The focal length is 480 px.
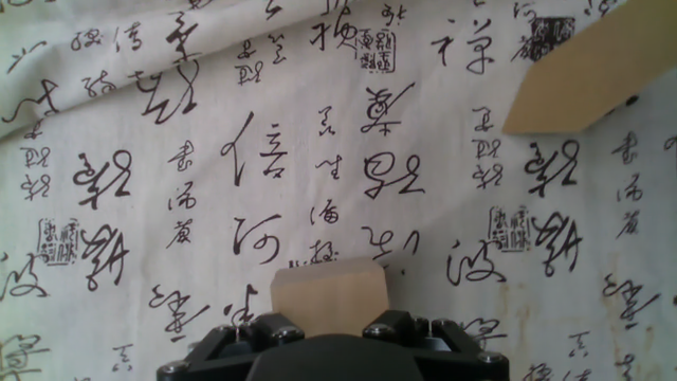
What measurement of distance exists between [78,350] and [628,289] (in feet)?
1.213

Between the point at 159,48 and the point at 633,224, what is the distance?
0.334 meters

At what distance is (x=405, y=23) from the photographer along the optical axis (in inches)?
13.17

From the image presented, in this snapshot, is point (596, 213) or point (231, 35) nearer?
point (231, 35)

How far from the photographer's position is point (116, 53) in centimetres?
30.1

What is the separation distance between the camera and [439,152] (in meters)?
0.329

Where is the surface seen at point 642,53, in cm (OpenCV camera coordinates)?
(15.8, -7.0, 25.2)

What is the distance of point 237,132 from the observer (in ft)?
1.074

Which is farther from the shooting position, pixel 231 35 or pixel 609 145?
pixel 609 145

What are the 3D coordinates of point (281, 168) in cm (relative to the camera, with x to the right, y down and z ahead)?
(-4.1, -1.2, 32.6)

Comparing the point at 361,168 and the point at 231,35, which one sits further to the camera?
the point at 361,168

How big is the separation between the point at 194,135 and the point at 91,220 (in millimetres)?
88

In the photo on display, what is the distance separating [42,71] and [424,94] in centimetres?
24.9

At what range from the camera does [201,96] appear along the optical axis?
329 millimetres

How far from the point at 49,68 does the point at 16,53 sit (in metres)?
0.025

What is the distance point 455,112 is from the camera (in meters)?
0.331

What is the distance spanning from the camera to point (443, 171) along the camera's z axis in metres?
0.328

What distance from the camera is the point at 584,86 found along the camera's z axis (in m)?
0.279

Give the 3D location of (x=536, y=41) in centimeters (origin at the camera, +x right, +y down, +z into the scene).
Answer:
(13.6, -10.0, 33.3)

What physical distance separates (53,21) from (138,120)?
0.270ft

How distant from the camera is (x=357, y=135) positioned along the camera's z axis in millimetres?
329
